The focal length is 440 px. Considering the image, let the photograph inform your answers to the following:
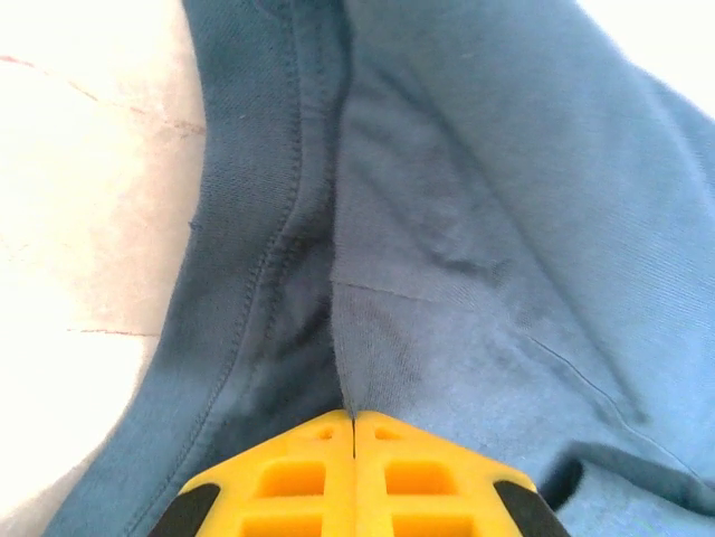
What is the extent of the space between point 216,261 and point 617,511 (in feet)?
0.506

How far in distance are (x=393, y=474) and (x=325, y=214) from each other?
56 mm

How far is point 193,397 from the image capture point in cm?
10.1

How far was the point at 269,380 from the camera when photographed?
105 mm

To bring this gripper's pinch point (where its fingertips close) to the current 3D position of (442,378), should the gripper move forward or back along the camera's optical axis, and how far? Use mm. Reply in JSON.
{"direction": "forward", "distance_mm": 23}

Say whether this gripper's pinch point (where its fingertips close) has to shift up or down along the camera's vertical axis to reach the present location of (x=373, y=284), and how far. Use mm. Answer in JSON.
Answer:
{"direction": "up", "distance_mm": 32}

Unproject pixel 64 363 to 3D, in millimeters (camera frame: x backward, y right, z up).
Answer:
(-99, -65, -21)

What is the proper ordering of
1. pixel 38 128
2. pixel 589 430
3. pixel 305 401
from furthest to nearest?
1. pixel 589 430
2. pixel 305 401
3. pixel 38 128

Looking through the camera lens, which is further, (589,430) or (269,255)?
(589,430)

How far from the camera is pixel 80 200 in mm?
90

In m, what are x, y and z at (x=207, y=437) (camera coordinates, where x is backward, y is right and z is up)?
(-0.104, -0.034, -0.040)

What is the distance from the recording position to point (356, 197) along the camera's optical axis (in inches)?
3.95

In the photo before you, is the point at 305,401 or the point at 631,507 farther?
the point at 631,507

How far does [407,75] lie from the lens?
0.095 m

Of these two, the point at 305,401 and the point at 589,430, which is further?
the point at 589,430

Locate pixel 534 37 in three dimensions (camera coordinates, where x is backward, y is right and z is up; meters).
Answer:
(-0.096, 0.040, 0.051)

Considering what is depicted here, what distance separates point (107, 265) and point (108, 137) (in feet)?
0.090

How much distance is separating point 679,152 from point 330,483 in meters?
0.111

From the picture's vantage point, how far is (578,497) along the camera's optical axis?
142 millimetres

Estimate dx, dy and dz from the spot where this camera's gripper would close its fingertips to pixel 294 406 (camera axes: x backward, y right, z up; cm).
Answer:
(-1.4, -1.5, 0.2)

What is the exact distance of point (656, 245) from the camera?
0.107m

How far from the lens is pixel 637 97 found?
0.335 ft

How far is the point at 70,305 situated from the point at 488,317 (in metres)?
0.101

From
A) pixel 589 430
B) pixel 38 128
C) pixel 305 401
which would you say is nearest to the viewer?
pixel 38 128

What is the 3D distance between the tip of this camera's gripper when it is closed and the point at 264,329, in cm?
3.1

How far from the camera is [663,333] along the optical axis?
11.7 cm
